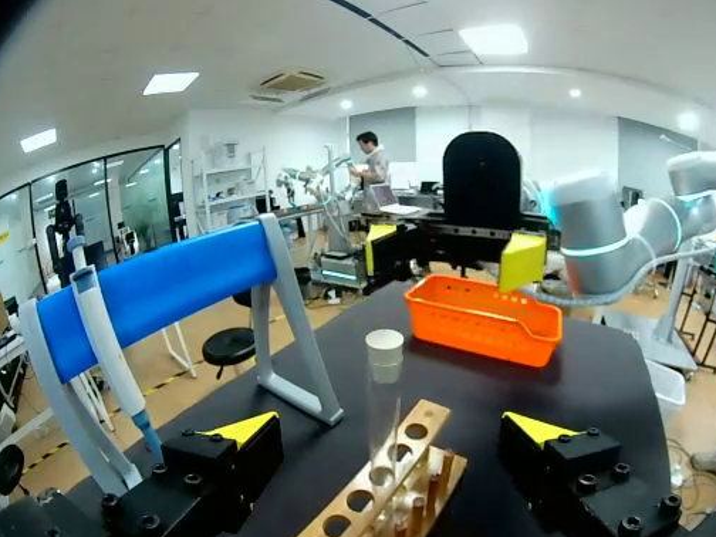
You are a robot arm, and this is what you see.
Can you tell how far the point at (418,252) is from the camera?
0.256 m
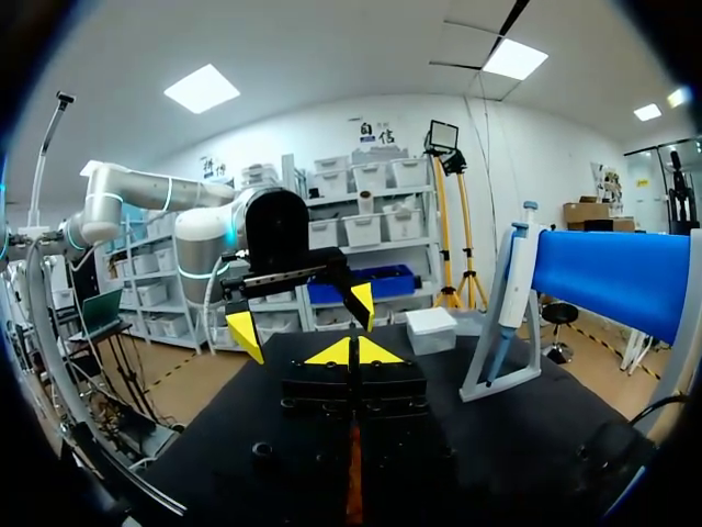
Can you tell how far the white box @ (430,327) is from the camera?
0.478 m
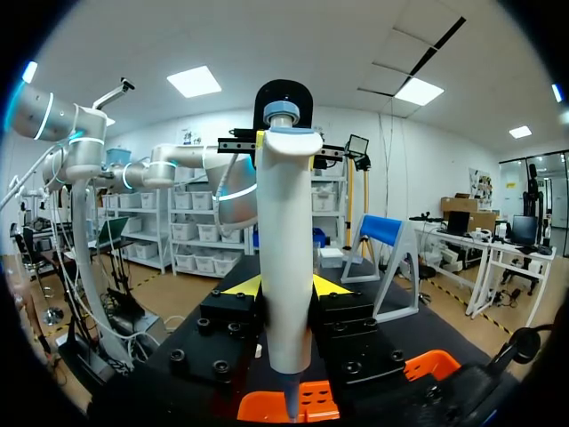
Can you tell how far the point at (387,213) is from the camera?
2.663 m
